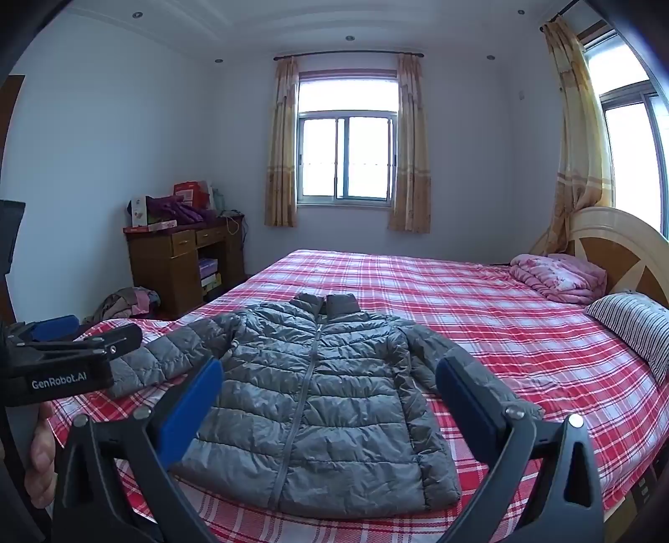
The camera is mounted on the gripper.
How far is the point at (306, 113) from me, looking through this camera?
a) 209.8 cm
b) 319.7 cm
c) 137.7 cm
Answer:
a
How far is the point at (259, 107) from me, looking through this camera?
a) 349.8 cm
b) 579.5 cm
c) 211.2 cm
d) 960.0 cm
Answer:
c
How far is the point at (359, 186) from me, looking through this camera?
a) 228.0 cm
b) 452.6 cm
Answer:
a
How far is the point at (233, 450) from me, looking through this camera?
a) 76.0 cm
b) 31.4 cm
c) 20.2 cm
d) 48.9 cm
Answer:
c
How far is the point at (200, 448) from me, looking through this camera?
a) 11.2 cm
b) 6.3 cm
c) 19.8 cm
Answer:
c
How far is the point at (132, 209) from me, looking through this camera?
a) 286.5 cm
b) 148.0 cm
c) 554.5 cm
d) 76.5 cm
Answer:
b
